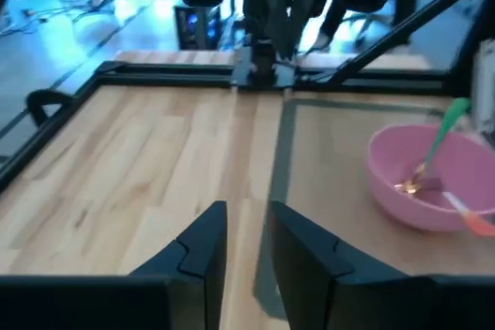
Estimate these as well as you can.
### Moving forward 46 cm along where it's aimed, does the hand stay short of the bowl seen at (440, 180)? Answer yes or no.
no

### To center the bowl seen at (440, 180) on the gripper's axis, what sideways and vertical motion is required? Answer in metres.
0.275 m to the right and 0.100 m down

